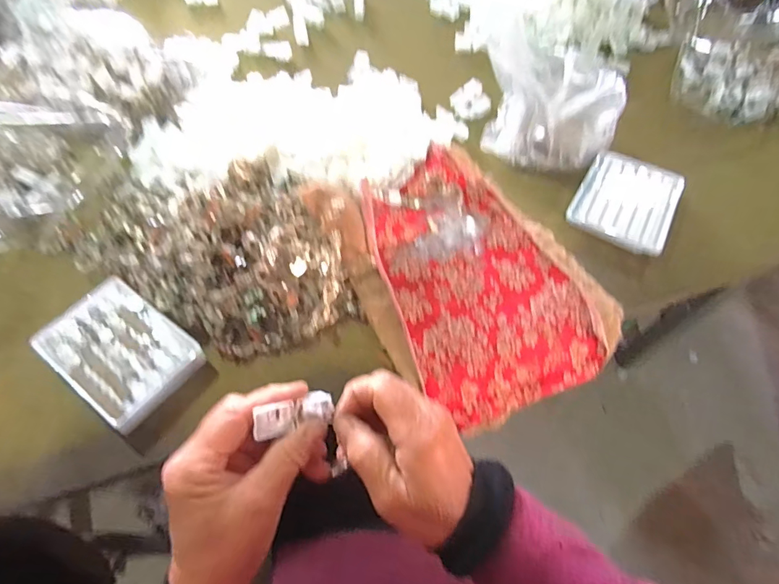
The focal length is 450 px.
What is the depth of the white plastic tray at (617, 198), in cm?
54.8
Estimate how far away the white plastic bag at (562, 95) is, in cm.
55.5
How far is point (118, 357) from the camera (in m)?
0.41
